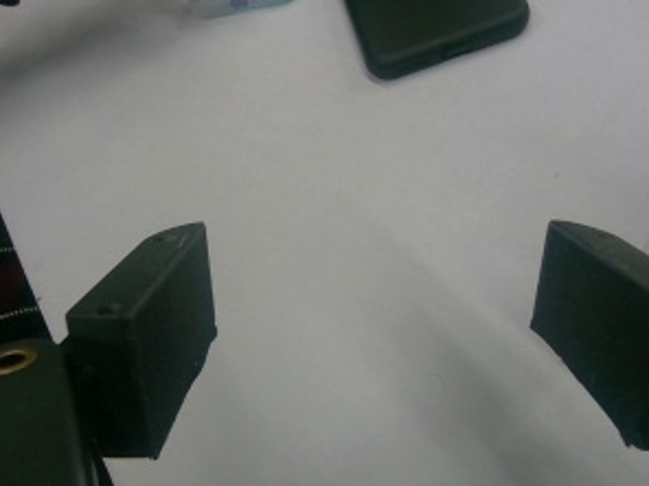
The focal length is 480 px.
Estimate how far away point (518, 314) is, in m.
0.152
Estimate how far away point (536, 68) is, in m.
0.204
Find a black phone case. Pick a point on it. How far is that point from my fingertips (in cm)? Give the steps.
Where the fingertips would meet: pixel (378, 290), depth ≈ 11.2 cm
Black phone case: pixel (415, 33), depth ≈ 22.3 cm
Forward = object depth - fingertip depth = 22.3 - 11.2 = 11.1 cm
Right of the fingertips ≈ 2.6 cm
Down from the fingertips ≈ -11.4 cm
Straight-line distance = √(forward² + right² + down²) = √(11.1² + 2.6² + (-11.4)²) = 16.1 cm
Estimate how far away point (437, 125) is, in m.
0.203
